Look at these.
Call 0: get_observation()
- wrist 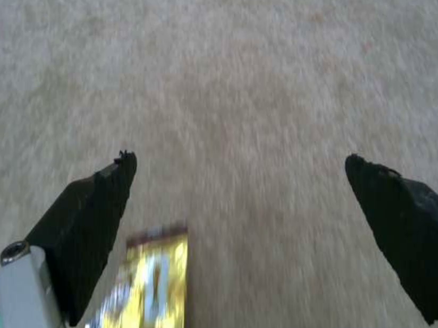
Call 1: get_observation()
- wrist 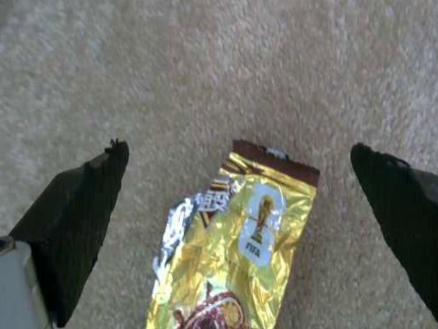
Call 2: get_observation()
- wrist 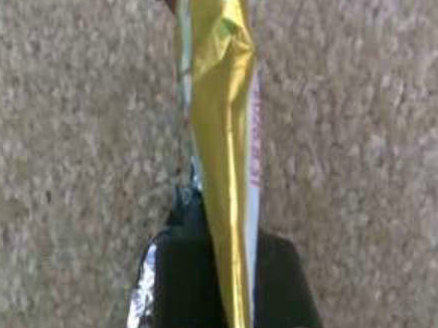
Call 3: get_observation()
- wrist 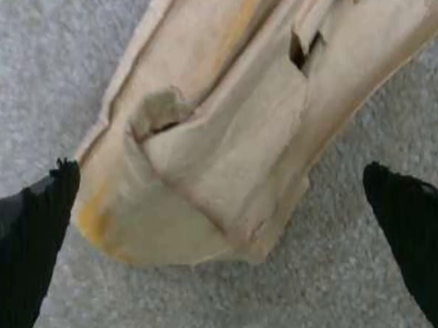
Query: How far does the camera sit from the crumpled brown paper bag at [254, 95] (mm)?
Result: 134 millimeters
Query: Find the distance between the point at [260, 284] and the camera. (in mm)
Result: 166 millimeters
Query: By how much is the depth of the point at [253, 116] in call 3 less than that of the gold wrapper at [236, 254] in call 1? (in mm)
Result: 21 millimeters
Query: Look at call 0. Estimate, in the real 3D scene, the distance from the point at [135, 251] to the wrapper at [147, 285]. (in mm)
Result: 22 millimeters
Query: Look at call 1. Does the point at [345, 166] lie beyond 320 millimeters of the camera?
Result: no
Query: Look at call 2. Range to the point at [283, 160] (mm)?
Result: 140 millimeters
